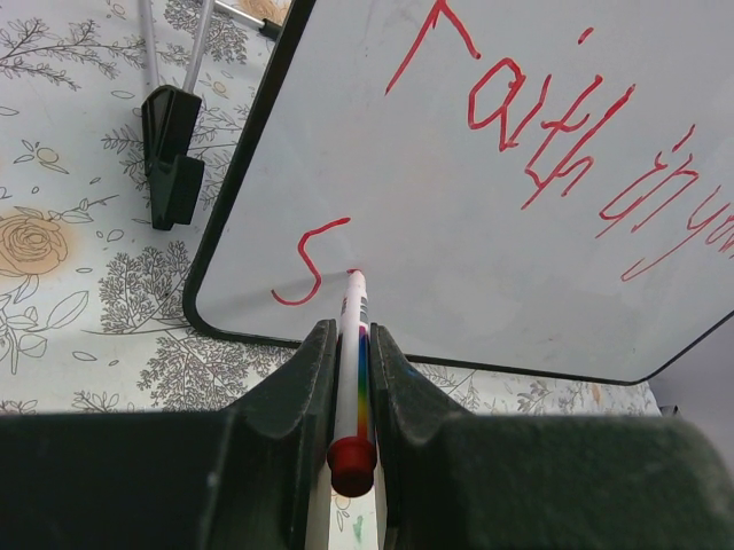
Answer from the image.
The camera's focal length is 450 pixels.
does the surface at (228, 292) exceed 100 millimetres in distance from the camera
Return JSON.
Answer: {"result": true}
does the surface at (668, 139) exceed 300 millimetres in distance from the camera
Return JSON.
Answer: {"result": false}
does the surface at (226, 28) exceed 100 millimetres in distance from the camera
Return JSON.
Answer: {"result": true}
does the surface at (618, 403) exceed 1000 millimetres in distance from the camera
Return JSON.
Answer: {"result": false}
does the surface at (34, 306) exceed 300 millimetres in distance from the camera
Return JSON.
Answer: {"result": false}
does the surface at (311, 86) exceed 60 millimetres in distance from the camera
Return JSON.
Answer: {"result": true}
